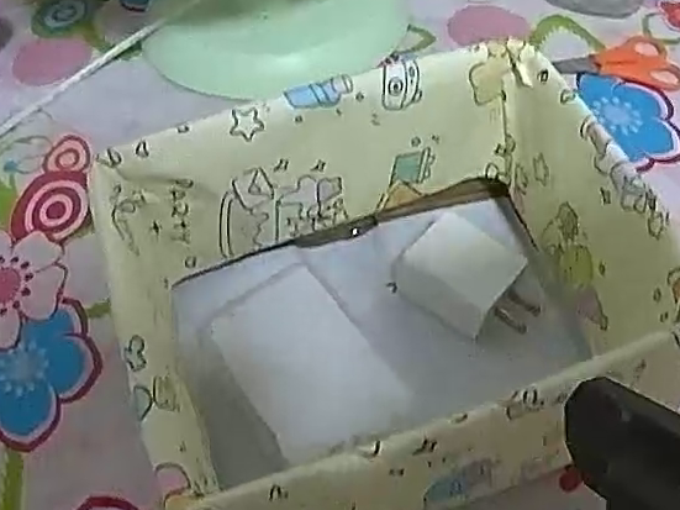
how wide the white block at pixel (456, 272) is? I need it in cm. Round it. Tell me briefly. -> The white block at pixel (456, 272): about 4 cm.
